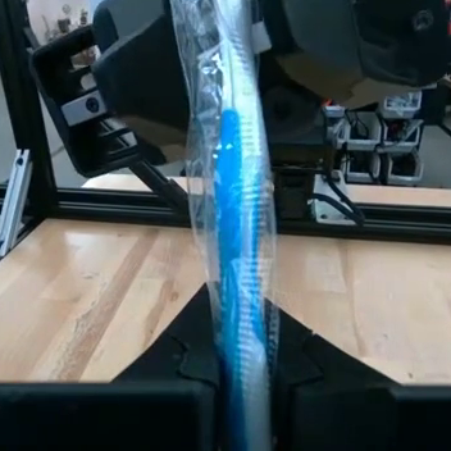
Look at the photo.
In the gripper frame, the vertical correction needed to align with the wrapped blue toothbrush at (x=238, y=224) is 2.9 cm up.
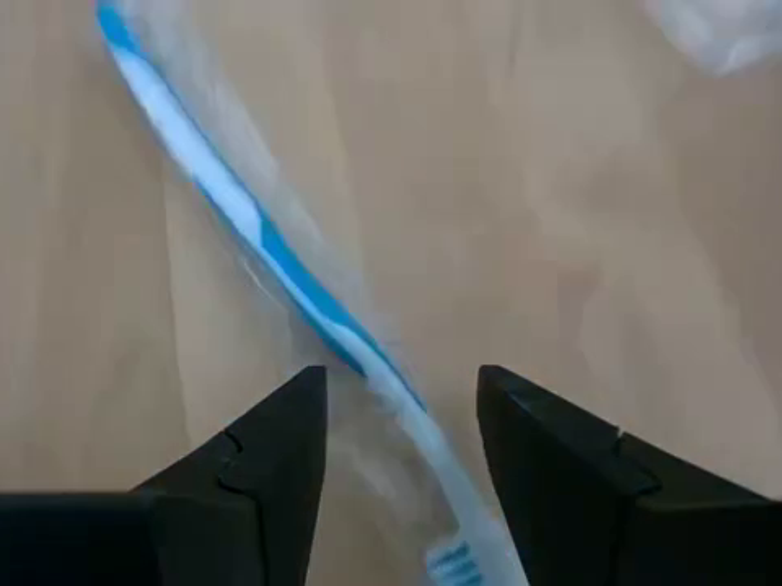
In the gripper frame, the vertical correction needed to align with the blue-and-white wrapped toothbrush at (x=259, y=244) is 2.3 cm up.
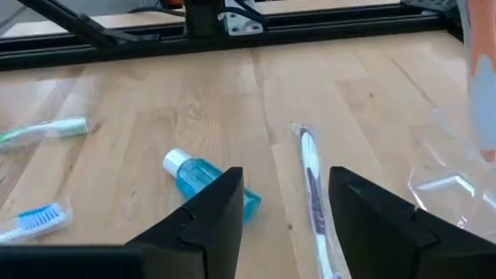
In the gripper frame, the vertical correction needed to align with the cup at (x=464, y=187) is 8.7 cm down.
